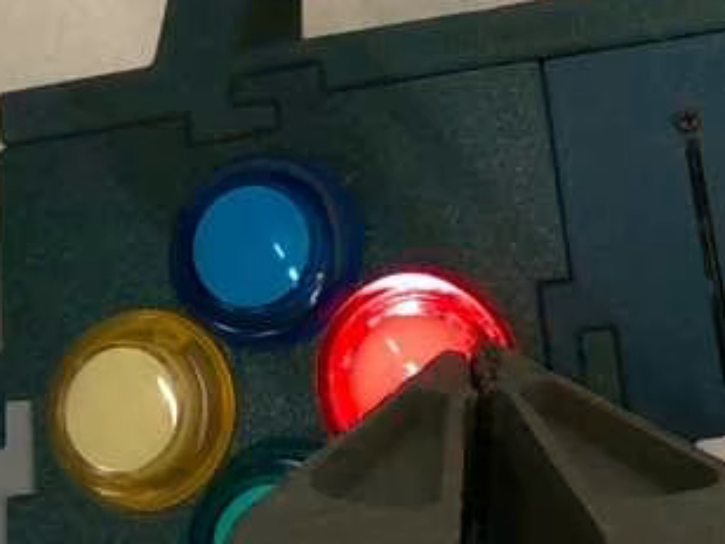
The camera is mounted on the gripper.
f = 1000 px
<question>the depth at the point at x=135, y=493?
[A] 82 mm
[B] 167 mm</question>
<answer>B</answer>
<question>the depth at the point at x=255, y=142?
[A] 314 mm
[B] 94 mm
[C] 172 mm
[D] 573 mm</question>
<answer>C</answer>
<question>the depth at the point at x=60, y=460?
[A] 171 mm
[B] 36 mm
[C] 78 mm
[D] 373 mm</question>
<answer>A</answer>
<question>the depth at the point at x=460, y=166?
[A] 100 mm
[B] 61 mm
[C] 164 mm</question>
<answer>C</answer>
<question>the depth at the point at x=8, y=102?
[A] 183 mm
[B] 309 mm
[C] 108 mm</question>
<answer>A</answer>
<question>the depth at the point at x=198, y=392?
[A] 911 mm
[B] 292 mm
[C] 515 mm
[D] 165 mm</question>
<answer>D</answer>
